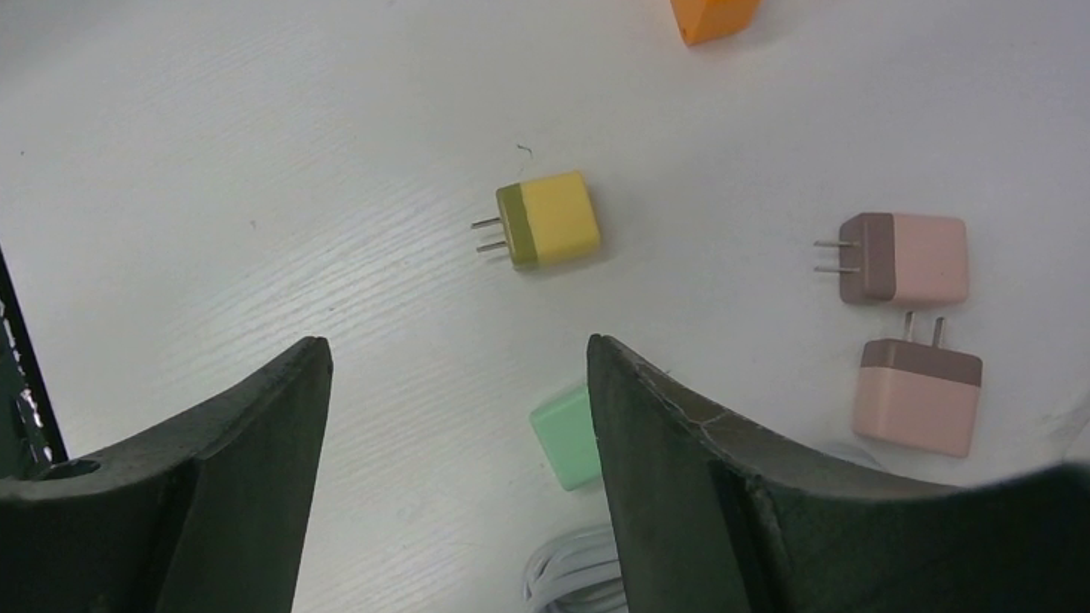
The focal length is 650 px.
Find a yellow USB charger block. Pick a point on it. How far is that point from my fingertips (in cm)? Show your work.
Where the fingertips would meet: at (456, 347), depth ≈ 15.0 cm
Yellow USB charger block: at (547, 219), depth ≈ 31.5 cm
Forward = object depth - fingertip depth = 31.5 - 15.0 = 16.5 cm
Right of the fingertips ≈ 4.3 cm
Down from the fingertips ≈ -4.4 cm
Total distance = sqrt(forward^2 + right^2 + down^2) = sqrt(16.5^2 + 4.3^2 + (-4.4)^2) = 17.6 cm
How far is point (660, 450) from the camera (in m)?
0.094
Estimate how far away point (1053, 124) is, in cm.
31.7
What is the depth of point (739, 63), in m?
0.345
